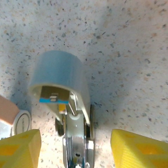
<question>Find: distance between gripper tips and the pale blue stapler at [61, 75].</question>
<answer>Approx. 0.059 m</answer>
